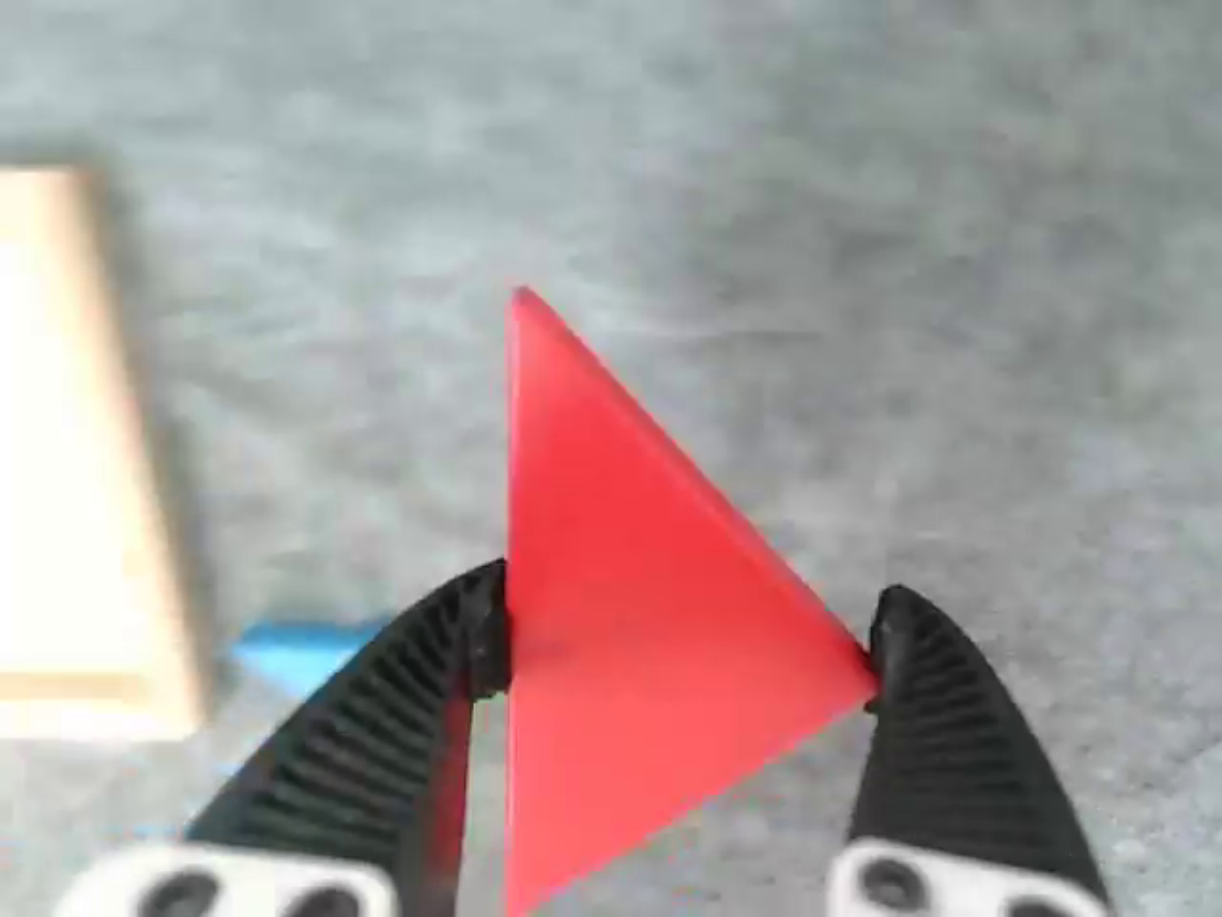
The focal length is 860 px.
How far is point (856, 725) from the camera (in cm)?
20.3
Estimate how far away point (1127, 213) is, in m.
0.160
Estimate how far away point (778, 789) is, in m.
0.210
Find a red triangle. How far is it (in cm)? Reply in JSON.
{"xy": [676, 658], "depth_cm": 11.7}
